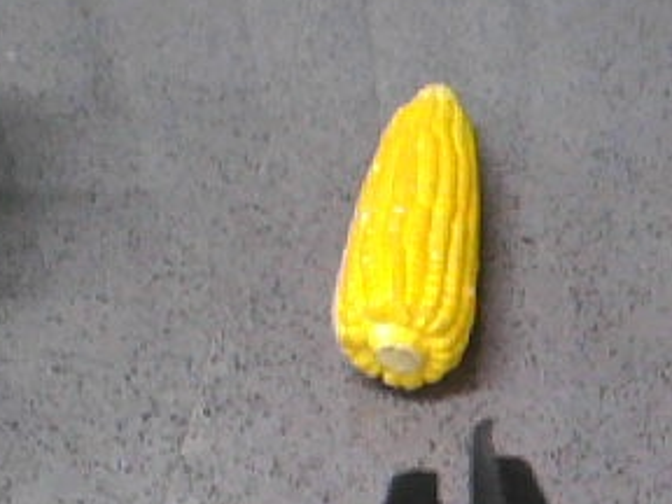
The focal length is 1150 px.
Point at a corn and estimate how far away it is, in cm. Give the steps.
Position in the image: (407, 281)
Edge pixels: (350, 232), (476, 239)
Span in the image = √((476 - 350)² + (239 - 232)²) = 126 px
Actual span ≈ 4.8 cm
Depth = focal length · actual span / span in the image = 1150 · 4.8 / 126 = 43.8 cm
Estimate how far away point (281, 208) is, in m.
0.516
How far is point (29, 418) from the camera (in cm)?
42.2
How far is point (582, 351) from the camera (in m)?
0.438
